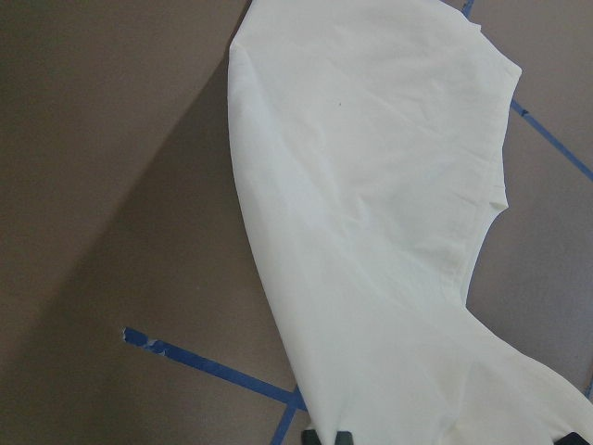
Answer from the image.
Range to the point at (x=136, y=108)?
33.2 centimeters.
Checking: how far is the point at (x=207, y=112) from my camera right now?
35.5 centimeters.
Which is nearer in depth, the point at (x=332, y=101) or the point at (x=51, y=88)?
The point at (x=51, y=88).
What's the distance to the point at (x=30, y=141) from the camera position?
30.3 centimeters.
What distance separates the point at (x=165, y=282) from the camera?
34.0 centimeters.
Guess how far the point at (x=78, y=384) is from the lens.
31.3 centimeters.
